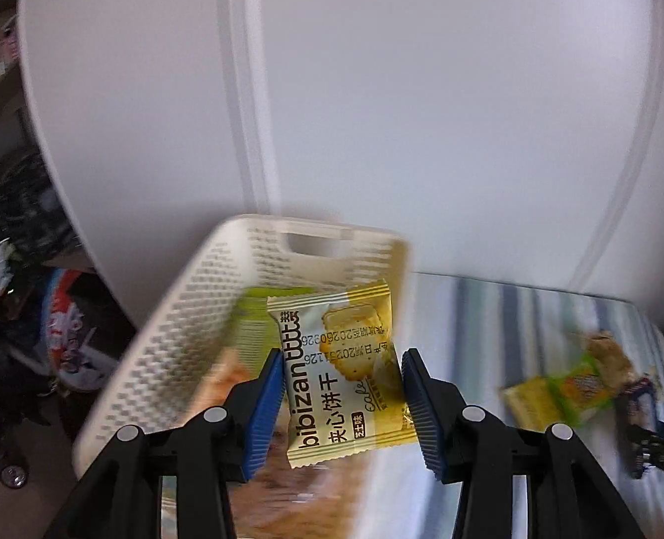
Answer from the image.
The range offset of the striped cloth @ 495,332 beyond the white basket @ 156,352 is 0.095 m.
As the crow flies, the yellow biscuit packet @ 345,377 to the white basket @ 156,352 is 0.181 m.
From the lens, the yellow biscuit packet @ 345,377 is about 0.105 m away.
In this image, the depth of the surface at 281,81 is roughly 0.250 m.
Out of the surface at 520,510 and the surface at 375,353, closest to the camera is the surface at 375,353.
